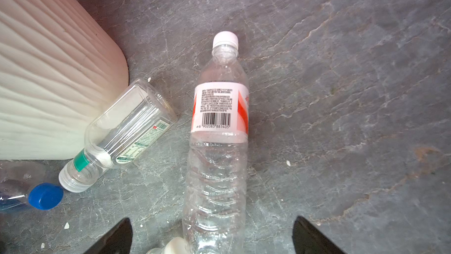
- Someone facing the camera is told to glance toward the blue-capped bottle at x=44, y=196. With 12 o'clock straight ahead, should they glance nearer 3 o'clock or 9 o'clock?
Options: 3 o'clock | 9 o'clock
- 3 o'clock
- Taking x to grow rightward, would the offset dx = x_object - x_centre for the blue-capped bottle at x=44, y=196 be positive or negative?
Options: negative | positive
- negative
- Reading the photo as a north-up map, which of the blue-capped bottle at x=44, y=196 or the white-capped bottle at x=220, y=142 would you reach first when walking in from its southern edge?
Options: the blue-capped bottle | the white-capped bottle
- the blue-capped bottle
